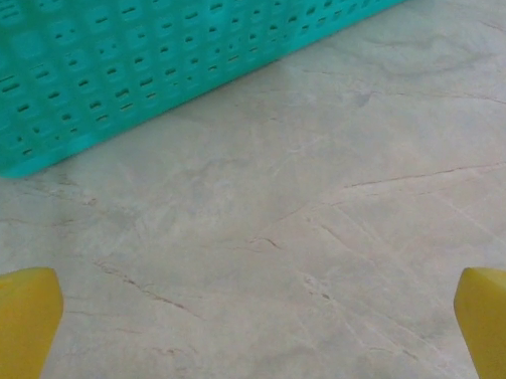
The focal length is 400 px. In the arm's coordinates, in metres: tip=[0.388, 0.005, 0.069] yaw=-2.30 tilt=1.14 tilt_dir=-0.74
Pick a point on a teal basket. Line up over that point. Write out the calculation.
Teal basket: pixel (190, 19)
Spot straight below the gripper: (255, 341)
Offset right in the image ≈ -0.023 m
Offset up in the image ≈ 0.087 m
Image right, in the arm's axes = (cos(yaw), sin(yaw)) = (cos(-2.30), sin(-2.30)) = (-0.666, -0.746)
Image up, in the arm's axes = (-sin(yaw), cos(yaw)) = (0.746, -0.666)
Move = offset right × image right + offset up × image up = -0.023 × (-0.666, -0.746) + 0.087 × (0.746, -0.666) = (0.080, -0.041) m
Target = tip + move = (0.388, 0.005) + (0.080, -0.041) = (0.468, -0.036) m
Length of the move = √(0.080² + (-0.041)²) = 0.090 m
Already lined up (within 0.02 m)? 0.090 ≥ 0.02, so no
